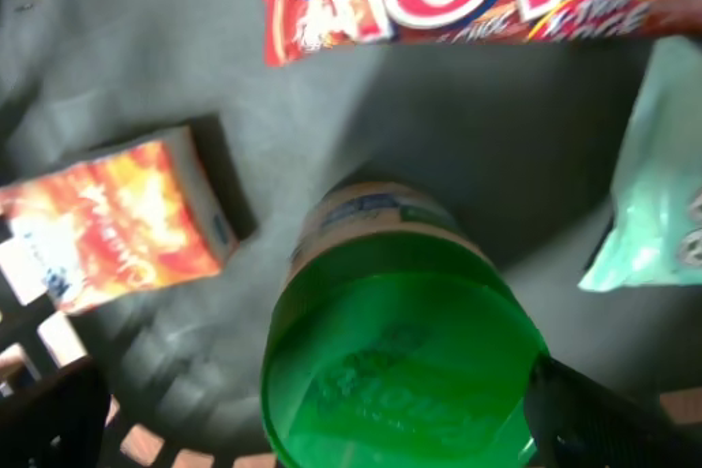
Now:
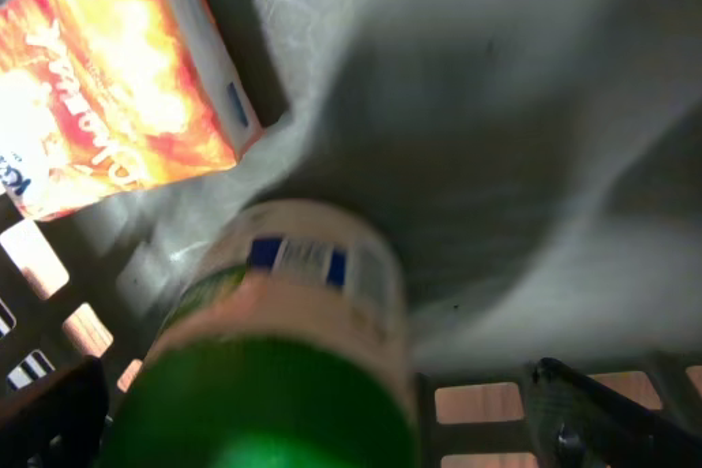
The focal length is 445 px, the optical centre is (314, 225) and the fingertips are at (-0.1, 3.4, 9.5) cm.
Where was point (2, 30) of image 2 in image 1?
[62, 188]
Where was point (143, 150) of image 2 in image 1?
[154, 263]
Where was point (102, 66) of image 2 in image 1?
[130, 210]
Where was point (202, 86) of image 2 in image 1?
[197, 221]
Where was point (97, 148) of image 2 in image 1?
[120, 262]
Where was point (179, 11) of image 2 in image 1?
[182, 176]
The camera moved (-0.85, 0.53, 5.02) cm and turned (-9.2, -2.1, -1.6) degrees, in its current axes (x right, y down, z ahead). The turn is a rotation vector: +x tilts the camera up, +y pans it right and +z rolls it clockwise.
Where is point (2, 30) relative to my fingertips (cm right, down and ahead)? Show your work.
In image 1: (62, 188)
Lens distortion: small
Corrected for the turn = (62, 188) rotated by (9.2, 2.1, 1.6) degrees = (79, 109)
Parallax in y = 109 - 30 = 79 px
Pixels from centre = 109 - 225 = -116 px
Depth = (focal length * move down - pixels from centre * move ahead) / parallax = (445 * 0.53 - (-116) * 5.02) / 79 = (235.85 - (-582.32)) / 79 = 818.17 / 79 = 10.4 cm
Right of the camera = (x - centre x) * depth / focal length = (2 - 314) * 10.4 / 445 = -7.3 cm
Down from the camera = (y - centre y) * depth / focal length = (30 - 225) * 10.4 / 445 = -4.6 cm
Offset = (right, down, depth) - fingertips = (-7.3, -4.6, 10.4) - (-0.1, 3.4, 9.5) = (-7.2, -8.0, 0.9) cm
Between the fingers? no
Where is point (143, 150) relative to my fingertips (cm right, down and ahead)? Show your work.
In image 1: (154, 263)
Lens distortion: small
Corrected for the turn = (154, 263) rotated by (9.2, 2.1, 1.6) degrees = (172, 187)
Parallax in y = 187 - 150 = 37 px
Pixels from centre = 187 - 225 = -38 px
Depth = (focal length * move down - pixels from centre * move ahead) / parallax = (445 * 0.53 - (-38) * 5.02) / 37 = (235.85 - (-190.76)) / 37 = 426.61 / 37 = 11.5 cm
Right of the camera = (x - centre x) * depth / focal length = (143 - 314) * 11.5 / 445 = -4.4 cm
Down from the camera = (y - centre y) * depth / focal length = (150 - 225) * 11.5 / 445 = -1.9 cm
Offset = (right, down, depth) - fingertips = (-4.4, -1.9, 11.5) - (-0.1, 3.4, 9.5) = (-4.3, -5.3, 2.0) cm
Between the fingers? no
